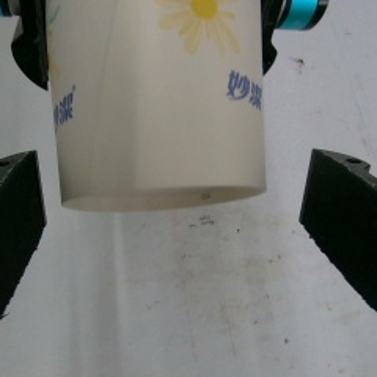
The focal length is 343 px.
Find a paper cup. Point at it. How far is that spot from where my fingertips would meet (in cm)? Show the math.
Where the fingertips would meet: at (172, 207), depth ≈ 11.2 cm
Paper cup: at (159, 110), depth ≈ 7.3 cm
Forward = object depth - fingertip depth = 7.3 - 11.2 = -3.9 cm
Right of the fingertips ≈ -0.6 cm
Down from the fingertips ≈ -2.3 cm
Straight-line distance = √(forward² + right² + down²) = √((-3.9)² + (-0.6)² + (-2.3)²) = 4.6 cm
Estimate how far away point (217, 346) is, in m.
0.189
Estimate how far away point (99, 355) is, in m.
0.177
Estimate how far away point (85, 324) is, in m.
0.180
